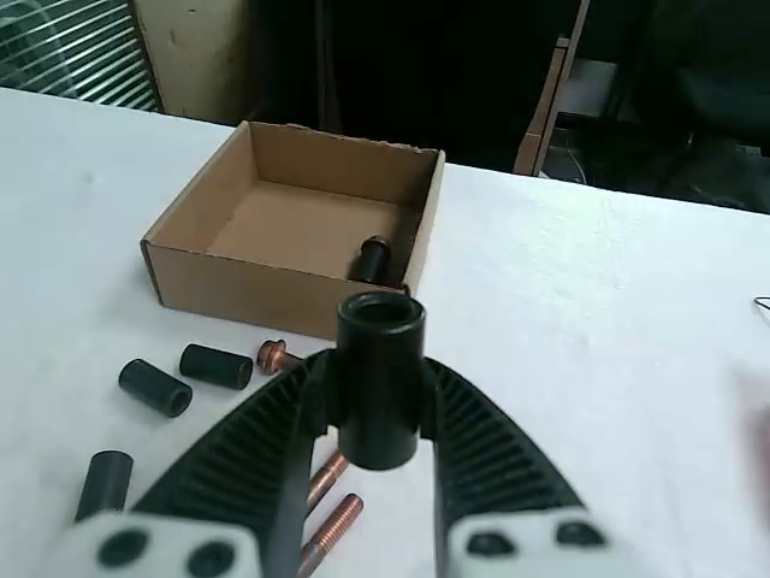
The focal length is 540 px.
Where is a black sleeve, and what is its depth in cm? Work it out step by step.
Position in the image: (381, 343)
Endpoints: (377, 292), (377, 470)
Size in the image = 470 − 292 = 178 px
True size ≈ 4.3 cm
Depth = focal length × true size ÷ size in the image = 540 × 4.3 ÷ 178 = 13.0 cm
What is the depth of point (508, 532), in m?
0.078
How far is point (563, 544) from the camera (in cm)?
7.6
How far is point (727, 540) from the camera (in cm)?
24.8
